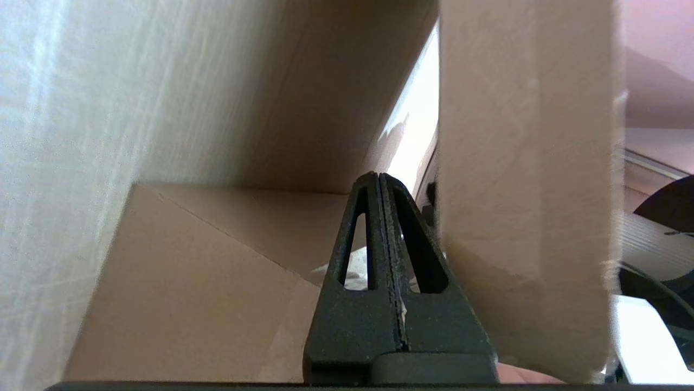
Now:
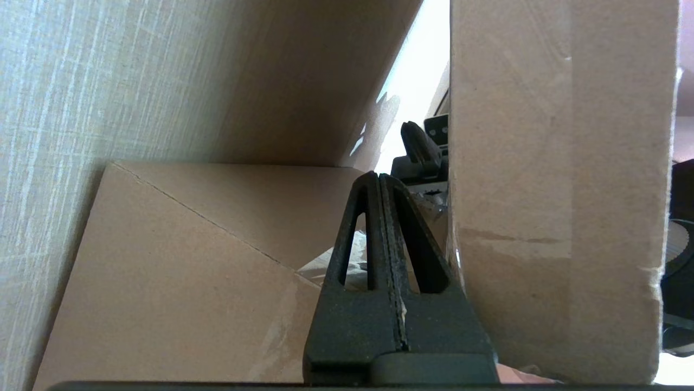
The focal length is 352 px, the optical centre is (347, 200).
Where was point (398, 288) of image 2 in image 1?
on the gripper
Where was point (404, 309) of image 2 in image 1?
on the gripper
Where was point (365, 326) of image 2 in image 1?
on the gripper
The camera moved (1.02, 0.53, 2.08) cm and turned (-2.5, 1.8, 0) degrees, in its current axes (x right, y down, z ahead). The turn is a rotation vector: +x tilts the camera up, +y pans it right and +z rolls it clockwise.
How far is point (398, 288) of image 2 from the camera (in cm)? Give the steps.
Match in image 1: it moves with the camera, so can't triangulate
Depth by eye ≈ 8.1 cm
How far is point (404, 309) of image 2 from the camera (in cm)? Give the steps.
Match in image 1: it moves with the camera, so can't triangulate
Depth by eye ≈ 7.5 cm
